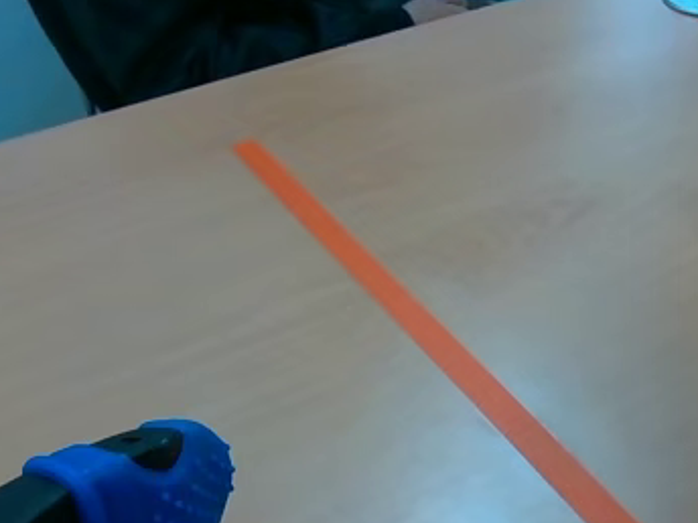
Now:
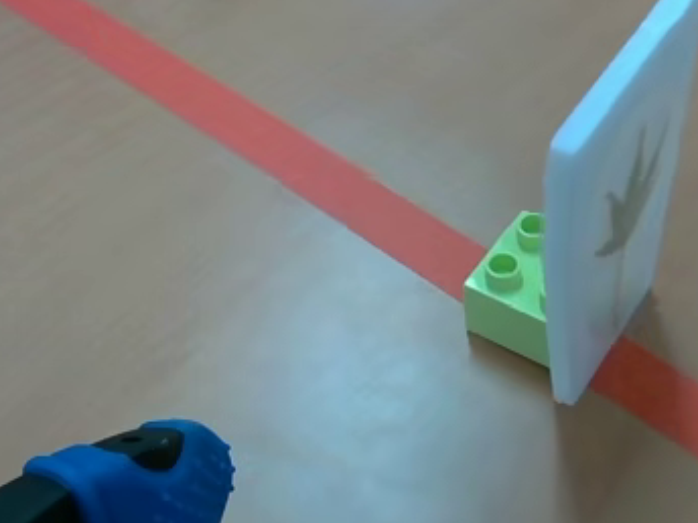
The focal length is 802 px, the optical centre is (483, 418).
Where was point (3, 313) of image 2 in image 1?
[317, 458]
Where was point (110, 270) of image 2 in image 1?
[381, 448]
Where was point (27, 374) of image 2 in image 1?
[324, 497]
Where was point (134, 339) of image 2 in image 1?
[387, 492]
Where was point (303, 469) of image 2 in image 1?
out of view
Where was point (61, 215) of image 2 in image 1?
[360, 409]
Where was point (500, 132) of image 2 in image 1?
[628, 416]
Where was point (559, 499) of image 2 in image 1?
out of view
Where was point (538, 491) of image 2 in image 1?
out of view
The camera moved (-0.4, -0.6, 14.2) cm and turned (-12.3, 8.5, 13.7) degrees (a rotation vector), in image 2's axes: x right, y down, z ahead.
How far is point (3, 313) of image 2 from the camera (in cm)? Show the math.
In image 1: (317, 458)
Lens distortion: small
Without the rotation = (317, 458) rotated by (12.3, -8.5, -13.7) degrees = (181, 339)
Shift in x = 181 - 3 = 178 px
Pixels from centre = 181 - 483 = -302 px
Depth = (focal length * move right - pixels from centre * move ahead) / shift = (802 * (-0.4) - (-302) * 14.2) / 178 = (-320.8 - (-4288.4)) / 178 = 3967.6 / 178 = 22.3 cm
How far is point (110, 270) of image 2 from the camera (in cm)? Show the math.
In image 1: (381, 448)
Lens distortion: small
Without the rotation = (381, 448) rotated by (12.3, -8.5, -13.7) degrees = (245, 313)
Shift in x = 245 - 110 = 135 px
Pixels from centre = 245 - 483 = -238 px
Depth = (focal length * move right - pixels from centre * move ahead) / shift = (802 * (-0.4) - (-238) * 14.2) / 135 = (-320.8 - (-3379.6)) / 135 = 3058.8 / 135 = 22.7 cm
